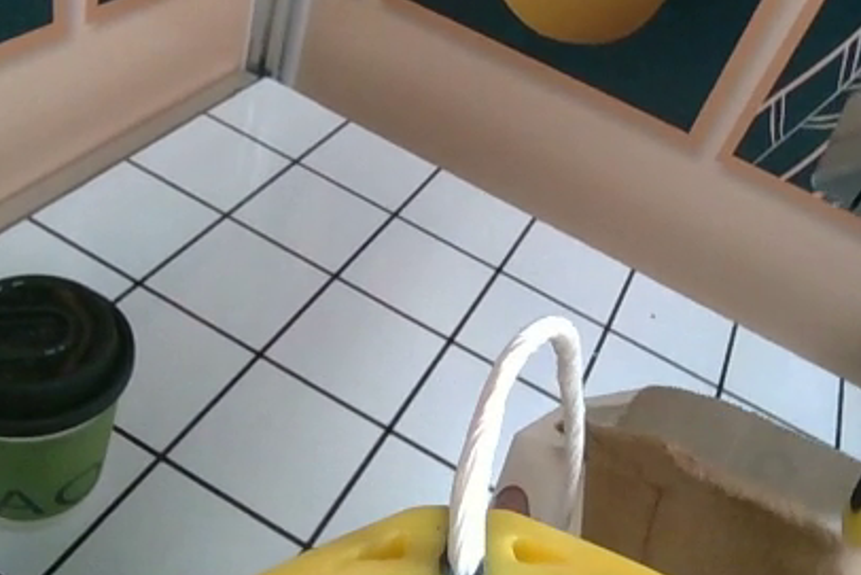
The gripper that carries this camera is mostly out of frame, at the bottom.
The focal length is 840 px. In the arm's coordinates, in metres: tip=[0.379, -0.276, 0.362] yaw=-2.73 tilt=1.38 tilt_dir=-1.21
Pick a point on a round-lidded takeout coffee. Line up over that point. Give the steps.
Round-lidded takeout coffee: at (26, 391)
Where the gripper would land: (462, 552)
Offset right in the image ~ -0.126 m
Offset up in the image ~ 0.188 m
Image right, in the arm's axes = (cos(yaw), sin(yaw)) = (cos(-2.73), sin(-2.73)) = (-0.916, -0.400)
Image up, in the arm's axes = (-sin(yaw), cos(yaw)) = (0.400, -0.916)
Move = offset right * image right + offset up * image up = -0.126 * (-0.916, -0.400) + 0.188 * (0.400, -0.916) = (0.191, -0.122) m
Goal = tip + move = (0.379, -0.276) + (0.191, -0.122) = (0.570, -0.398) m
Distance to move = sqrt(0.191**2 + (-0.122)**2) = 0.227 m
Lined up before moving (within 0.02 m)? 0.227 >= 0.02, so no
